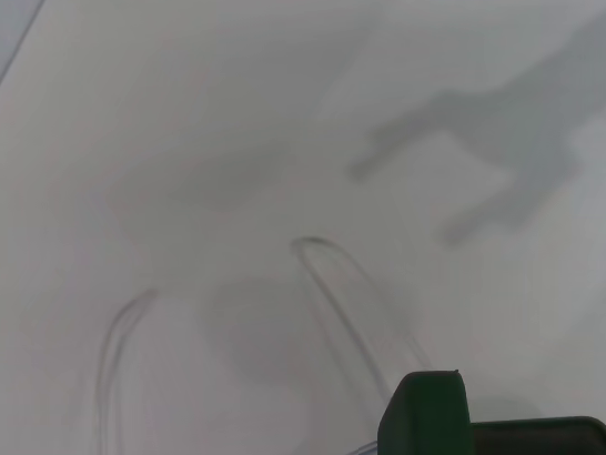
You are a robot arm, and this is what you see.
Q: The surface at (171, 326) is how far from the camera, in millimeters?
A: About 385 millimeters.
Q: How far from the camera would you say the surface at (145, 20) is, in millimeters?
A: 552 millimeters.
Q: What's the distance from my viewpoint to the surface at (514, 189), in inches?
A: That's 15.7 inches.
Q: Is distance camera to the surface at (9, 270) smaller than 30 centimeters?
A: No
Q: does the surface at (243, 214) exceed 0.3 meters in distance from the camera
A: Yes
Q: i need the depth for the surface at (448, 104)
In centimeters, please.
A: Around 44.2 centimeters.
